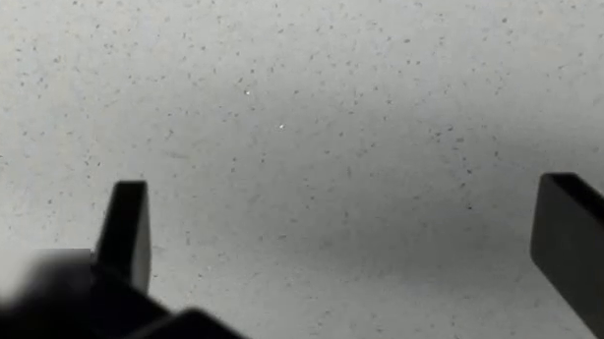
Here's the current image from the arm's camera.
Operator: what depth is the point at column 503, row 86 at
Round it. Reply in plain English.
Robot: Measured from the camera, the point at column 503, row 86 is 18 inches away.
Operator: What's the depth to the point at column 107, row 82? Round it. Reply in plain English.
Robot: The depth of the point at column 107, row 82 is 18 inches.
Operator: How far from the camera would you say the point at column 429, row 64 is? Round it. Reply in plain English.
Robot: Seen from the camera, the point at column 429, row 64 lies at a depth of 18 inches.
Operator: What's the distance to the point at column 220, row 213 from the camera position? Round it. Reply in plain English.
Robot: The camera is separated from the point at column 220, row 213 by 19 inches.
